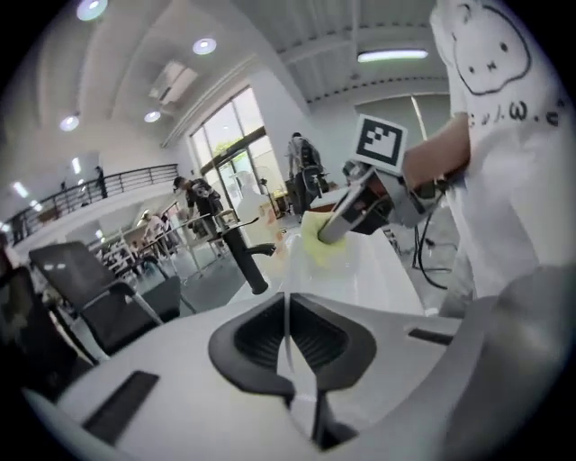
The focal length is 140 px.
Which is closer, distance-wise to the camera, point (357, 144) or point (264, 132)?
point (357, 144)

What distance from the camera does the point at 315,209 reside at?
118.7 centimetres

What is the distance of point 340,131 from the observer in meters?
2.85

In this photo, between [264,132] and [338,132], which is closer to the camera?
[338,132]

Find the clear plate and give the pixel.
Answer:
[288,329]

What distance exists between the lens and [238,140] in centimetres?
402.3

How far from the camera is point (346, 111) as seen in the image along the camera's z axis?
102.65 inches

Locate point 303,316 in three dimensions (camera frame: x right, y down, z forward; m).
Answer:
(0.012, 0.059, 0.081)

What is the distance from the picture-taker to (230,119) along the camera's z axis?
148.53 inches

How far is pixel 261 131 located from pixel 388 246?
466.2 cm

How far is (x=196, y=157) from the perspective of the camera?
477.8cm

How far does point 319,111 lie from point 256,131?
2.01 metres

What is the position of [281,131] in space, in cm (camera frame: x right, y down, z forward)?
(-13.2, -260.3, 321.0)

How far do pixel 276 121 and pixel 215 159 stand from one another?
9.340ft

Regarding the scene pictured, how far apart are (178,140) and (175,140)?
184 millimetres

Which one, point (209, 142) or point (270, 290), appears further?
point (209, 142)

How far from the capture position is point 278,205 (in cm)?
383.8

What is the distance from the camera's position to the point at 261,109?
3.07 meters
